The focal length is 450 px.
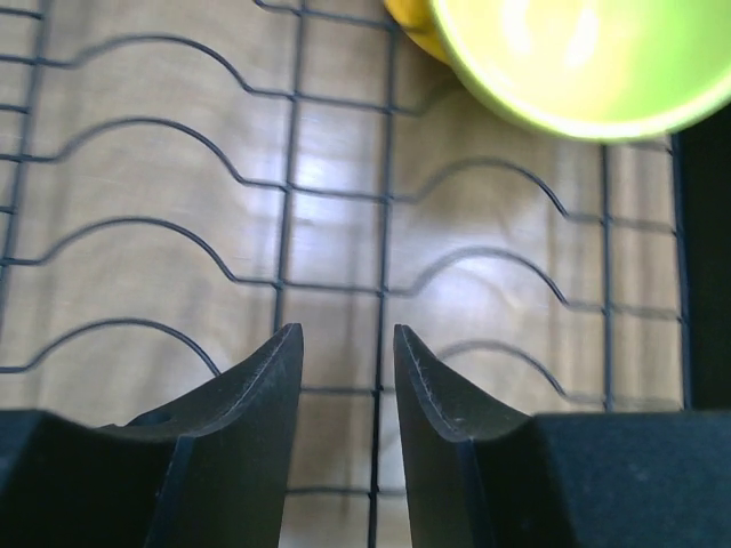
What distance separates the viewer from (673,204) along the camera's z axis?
0.697ft

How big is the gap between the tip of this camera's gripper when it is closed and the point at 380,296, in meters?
0.040

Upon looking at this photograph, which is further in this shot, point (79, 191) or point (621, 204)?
point (621, 204)

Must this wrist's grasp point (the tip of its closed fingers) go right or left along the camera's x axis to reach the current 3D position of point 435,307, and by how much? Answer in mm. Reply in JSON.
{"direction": "right", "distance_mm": 35}

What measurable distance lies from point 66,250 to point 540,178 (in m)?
0.201

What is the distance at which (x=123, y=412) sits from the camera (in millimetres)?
166

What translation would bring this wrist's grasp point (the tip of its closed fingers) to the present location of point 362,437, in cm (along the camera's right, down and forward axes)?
(0.4, 4.4, 2.8)

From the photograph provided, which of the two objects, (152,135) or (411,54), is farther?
(411,54)

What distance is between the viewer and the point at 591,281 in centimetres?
20.1

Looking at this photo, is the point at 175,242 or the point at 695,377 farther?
the point at 695,377

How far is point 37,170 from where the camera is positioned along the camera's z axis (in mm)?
172

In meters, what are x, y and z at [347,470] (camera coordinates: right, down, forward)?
(-0.008, 0.075, 0.175)

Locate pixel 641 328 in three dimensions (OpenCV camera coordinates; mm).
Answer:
(125, 22, 202)

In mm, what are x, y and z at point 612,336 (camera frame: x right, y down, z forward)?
(110, 25, 200)

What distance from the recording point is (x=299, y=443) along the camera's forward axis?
174mm

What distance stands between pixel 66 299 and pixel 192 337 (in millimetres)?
49

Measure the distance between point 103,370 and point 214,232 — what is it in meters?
0.066

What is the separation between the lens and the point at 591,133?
0.131 metres

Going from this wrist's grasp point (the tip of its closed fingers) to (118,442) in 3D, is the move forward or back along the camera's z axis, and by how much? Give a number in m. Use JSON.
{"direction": "back", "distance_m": 0.107}

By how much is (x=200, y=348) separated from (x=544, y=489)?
0.159m

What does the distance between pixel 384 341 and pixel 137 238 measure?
0.348 feet

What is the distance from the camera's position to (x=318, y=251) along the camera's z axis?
184 millimetres

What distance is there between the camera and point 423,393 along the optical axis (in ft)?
0.294

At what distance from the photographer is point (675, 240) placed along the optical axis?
8.28 inches

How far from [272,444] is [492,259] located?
0.130 metres
